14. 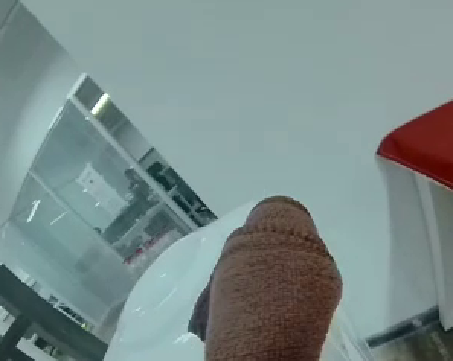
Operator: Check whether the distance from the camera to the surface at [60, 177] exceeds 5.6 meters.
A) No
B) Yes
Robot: A) No
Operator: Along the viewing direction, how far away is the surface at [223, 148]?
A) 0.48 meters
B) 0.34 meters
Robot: A) 0.48 meters
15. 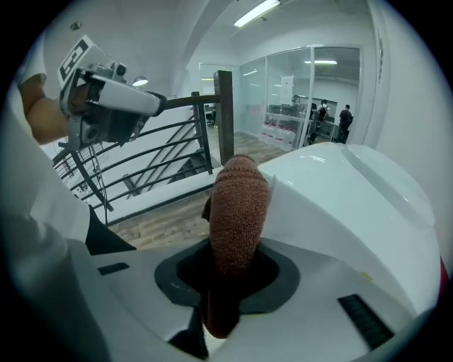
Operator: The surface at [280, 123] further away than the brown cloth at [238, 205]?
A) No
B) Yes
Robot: B) Yes
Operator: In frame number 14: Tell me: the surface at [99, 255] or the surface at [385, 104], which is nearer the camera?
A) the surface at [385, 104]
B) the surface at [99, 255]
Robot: A) the surface at [385, 104]
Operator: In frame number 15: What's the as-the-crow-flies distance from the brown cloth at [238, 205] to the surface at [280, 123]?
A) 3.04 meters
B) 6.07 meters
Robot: A) 3.04 meters
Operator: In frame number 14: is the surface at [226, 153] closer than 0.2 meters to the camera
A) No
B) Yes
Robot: A) No
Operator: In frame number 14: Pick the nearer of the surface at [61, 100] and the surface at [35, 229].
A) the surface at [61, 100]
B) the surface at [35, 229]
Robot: A) the surface at [61, 100]
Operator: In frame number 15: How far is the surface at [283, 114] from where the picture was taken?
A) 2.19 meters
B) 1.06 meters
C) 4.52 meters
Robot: A) 2.19 meters
